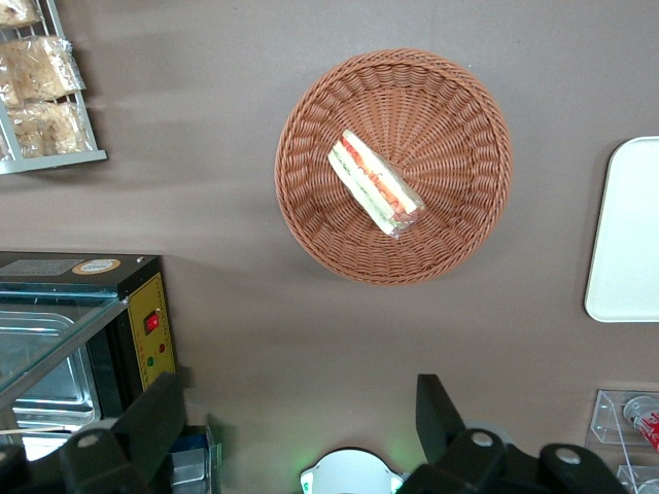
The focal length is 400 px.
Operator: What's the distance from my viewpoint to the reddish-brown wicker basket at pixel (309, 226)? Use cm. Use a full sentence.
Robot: The camera sees the reddish-brown wicker basket at pixel (309, 226) at a depth of 54.5 centimeters.
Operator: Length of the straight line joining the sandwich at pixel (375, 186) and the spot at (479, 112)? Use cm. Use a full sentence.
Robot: Measured in 3D, the distance from the sandwich at pixel (375, 186) to the spot at (479, 112) is 15.6 centimeters.
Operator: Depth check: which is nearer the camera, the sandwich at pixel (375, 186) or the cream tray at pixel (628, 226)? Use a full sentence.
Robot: Of the sandwich at pixel (375, 186) and the cream tray at pixel (628, 226), the lower depth value goes to the sandwich.
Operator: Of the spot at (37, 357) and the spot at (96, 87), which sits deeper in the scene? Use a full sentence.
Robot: Between the spot at (37, 357) and the spot at (96, 87), the one lying at greater depth is the spot at (96, 87).
